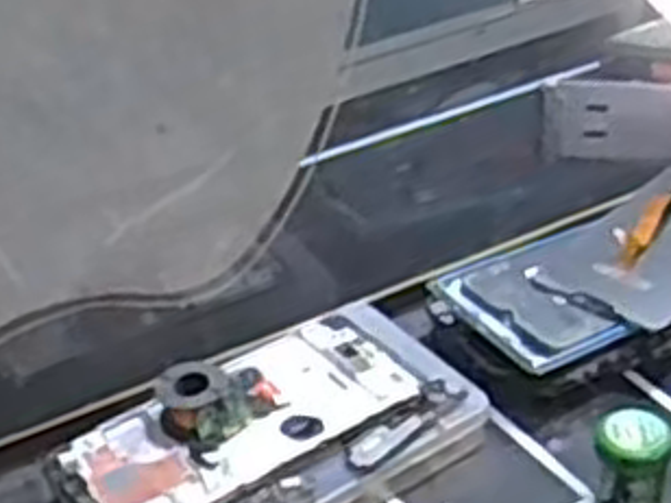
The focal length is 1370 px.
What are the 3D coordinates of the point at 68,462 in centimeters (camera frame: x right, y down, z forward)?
(-11.1, 8.8, 57.4)

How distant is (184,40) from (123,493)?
187mm

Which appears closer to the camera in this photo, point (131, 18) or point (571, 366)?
point (131, 18)

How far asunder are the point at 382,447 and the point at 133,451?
0.340 ft

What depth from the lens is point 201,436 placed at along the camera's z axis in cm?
56.9

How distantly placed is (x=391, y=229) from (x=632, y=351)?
139 millimetres

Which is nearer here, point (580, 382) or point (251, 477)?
point (251, 477)

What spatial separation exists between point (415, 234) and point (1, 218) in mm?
234

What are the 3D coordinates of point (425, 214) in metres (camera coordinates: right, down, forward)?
(0.047, -0.019, 0.714)

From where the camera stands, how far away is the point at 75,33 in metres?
0.538

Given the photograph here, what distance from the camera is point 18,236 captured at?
22.32 inches

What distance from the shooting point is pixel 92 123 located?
0.556 meters

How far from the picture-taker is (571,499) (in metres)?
0.581

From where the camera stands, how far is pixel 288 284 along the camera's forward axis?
0.675 metres

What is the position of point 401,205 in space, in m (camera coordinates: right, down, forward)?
(0.034, -0.024, 0.711)

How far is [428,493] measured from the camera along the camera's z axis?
1.943ft

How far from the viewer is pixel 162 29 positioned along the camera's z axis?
0.561 meters

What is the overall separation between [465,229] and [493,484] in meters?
0.173

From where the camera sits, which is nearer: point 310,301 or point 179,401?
point 179,401

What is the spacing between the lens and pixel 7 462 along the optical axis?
24.16 inches

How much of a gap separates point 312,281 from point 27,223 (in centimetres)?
16.4
